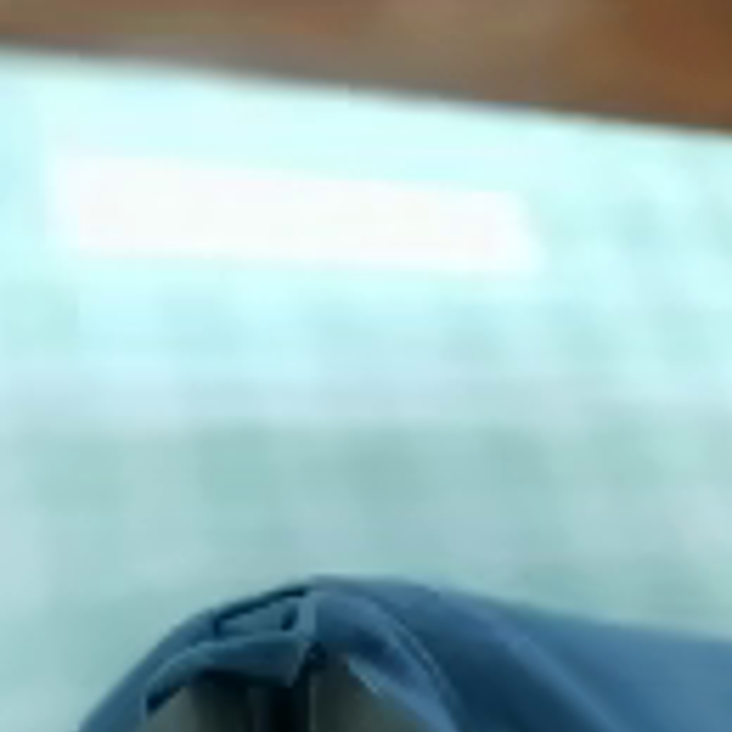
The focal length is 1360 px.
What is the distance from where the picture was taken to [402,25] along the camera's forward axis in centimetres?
84.0

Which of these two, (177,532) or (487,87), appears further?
(487,87)

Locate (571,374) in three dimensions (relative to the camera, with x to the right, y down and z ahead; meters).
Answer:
(0.113, 0.005, 0.752)

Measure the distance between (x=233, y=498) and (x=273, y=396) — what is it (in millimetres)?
64

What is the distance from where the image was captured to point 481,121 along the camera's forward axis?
82.4cm

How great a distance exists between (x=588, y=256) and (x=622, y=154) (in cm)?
9.6

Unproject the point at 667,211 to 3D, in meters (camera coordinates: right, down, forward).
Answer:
(0.187, -0.095, 0.860)

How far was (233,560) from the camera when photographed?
1.938 feet

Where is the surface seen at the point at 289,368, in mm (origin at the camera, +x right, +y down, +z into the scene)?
(-37, 1, 666)

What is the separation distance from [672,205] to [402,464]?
0.30 m

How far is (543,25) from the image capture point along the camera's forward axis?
904 mm

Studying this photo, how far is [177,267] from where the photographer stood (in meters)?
0.66

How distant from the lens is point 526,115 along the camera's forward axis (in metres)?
0.85

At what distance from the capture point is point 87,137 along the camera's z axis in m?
0.68

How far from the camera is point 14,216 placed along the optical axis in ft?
2.08

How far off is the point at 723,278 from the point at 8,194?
444 millimetres

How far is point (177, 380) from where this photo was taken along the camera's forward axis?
0.63 metres

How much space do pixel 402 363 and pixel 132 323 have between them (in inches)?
5.75

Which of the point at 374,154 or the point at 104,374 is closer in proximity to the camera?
the point at 104,374

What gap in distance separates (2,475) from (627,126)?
19.56 inches

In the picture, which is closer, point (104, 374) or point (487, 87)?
point (104, 374)
